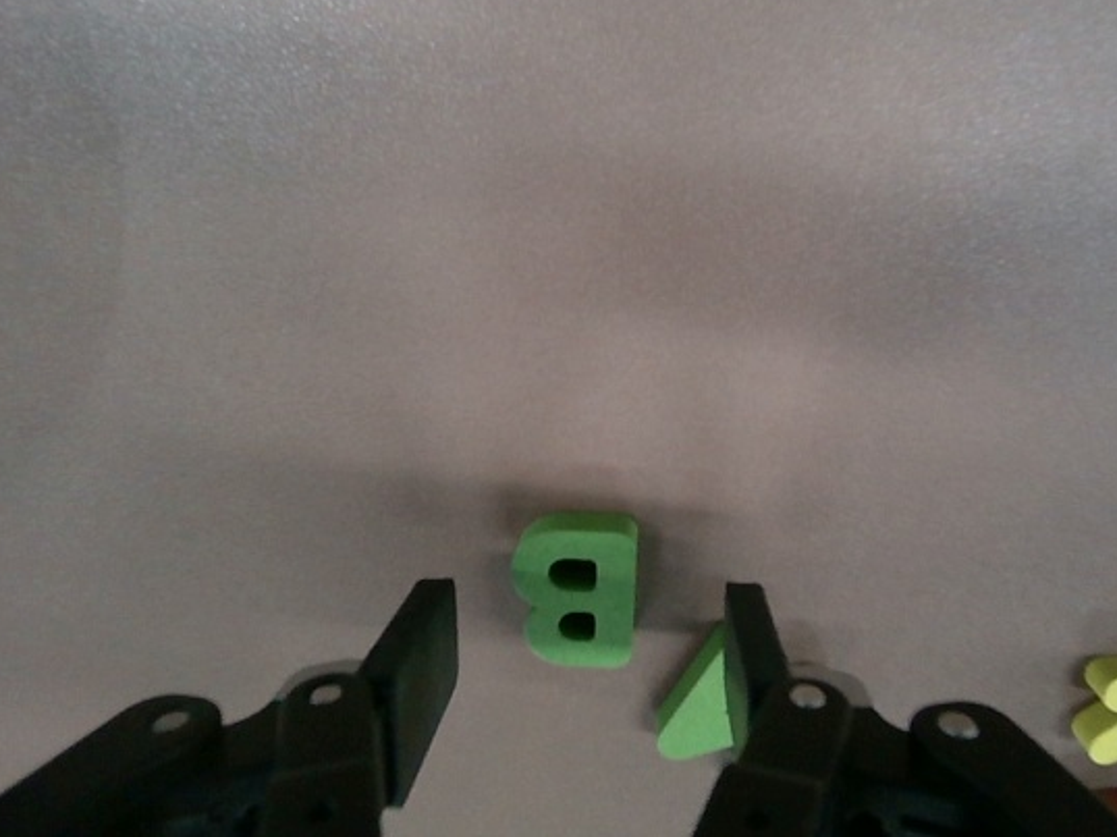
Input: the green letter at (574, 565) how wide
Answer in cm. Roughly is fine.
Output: 2 cm or so.
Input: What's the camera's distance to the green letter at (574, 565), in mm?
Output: Around 167 mm.
